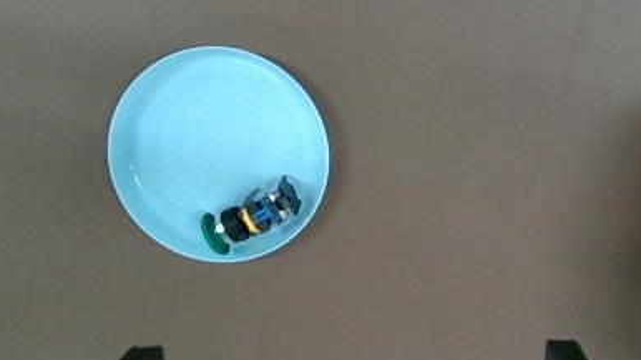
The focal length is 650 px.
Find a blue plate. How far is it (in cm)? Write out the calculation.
Location: (213, 123)
Edges: (108, 154), (327, 154)
Size in the image = 327 - 108 = 219 px
Real size ≈ 18.6 cm
Depth = focal length · real size / size in the image = 650 · 18.6 / 219 = 55.2 cm
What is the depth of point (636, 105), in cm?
54.9
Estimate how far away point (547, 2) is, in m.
0.535
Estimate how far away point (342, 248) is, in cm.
57.1
